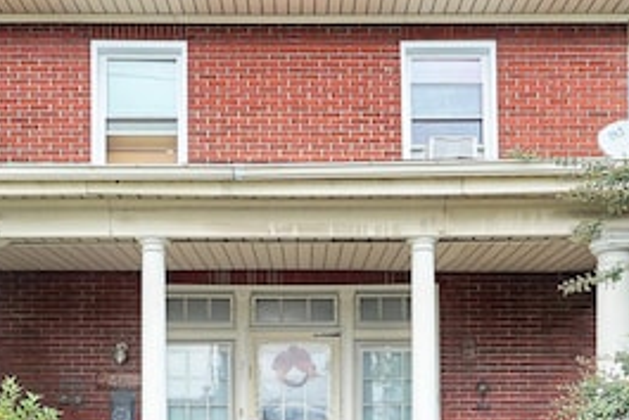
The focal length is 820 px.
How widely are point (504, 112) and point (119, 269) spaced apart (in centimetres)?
430

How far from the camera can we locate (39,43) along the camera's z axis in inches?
328

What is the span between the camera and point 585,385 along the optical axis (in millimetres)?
5426

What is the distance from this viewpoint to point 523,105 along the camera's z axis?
8.64 metres

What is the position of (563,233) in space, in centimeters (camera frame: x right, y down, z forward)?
(192, 20, 656)

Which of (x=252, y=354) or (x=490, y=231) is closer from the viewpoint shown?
(x=490, y=231)

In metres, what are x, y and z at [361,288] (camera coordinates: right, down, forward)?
(0.52, 0.89, 9.26)

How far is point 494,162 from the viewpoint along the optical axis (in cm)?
630

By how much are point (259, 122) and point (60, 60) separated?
213 centimetres

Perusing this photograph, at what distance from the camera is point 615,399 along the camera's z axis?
5.28 metres

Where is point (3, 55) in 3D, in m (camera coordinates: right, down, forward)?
(-3.19, -1.57, 8.30)

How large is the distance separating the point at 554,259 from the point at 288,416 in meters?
3.28

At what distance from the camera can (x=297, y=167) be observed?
20.3 feet

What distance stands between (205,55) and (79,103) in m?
1.37

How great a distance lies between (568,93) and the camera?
28.6 feet

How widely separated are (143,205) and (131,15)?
9.25 feet

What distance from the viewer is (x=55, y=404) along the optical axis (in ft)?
27.9

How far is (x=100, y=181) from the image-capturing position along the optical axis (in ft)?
20.2

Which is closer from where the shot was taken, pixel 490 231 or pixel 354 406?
pixel 490 231

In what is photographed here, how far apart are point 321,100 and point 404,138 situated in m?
0.93

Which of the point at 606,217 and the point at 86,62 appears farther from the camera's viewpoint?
the point at 86,62
